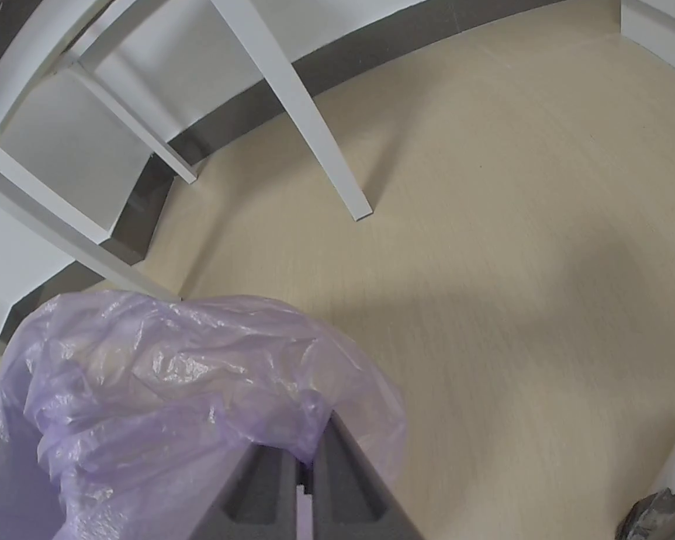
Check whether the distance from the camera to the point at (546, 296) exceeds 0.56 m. No
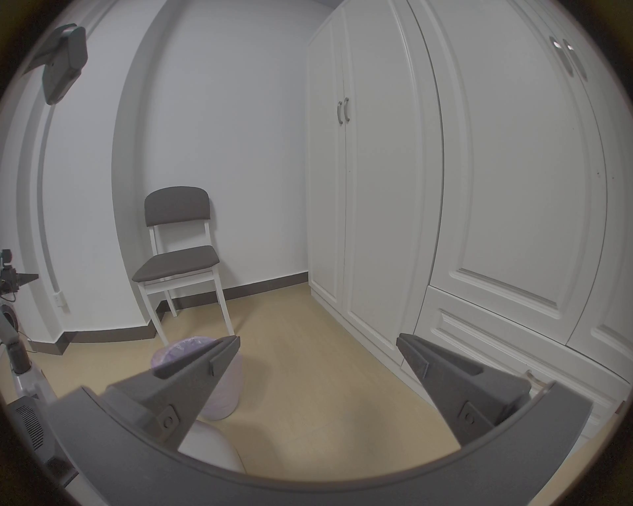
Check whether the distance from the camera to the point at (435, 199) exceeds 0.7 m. No
